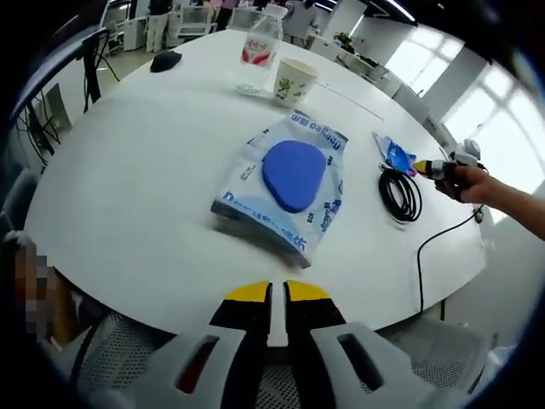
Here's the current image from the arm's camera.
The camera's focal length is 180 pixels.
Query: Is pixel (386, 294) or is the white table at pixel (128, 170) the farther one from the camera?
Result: pixel (386, 294)
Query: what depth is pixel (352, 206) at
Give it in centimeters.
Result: 23.3 cm
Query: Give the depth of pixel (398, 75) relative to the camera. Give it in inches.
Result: 98.0 in
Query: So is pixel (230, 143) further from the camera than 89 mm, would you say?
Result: yep
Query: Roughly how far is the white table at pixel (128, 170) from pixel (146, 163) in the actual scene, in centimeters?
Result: 2.6 cm
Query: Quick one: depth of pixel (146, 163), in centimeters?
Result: 16.3 cm
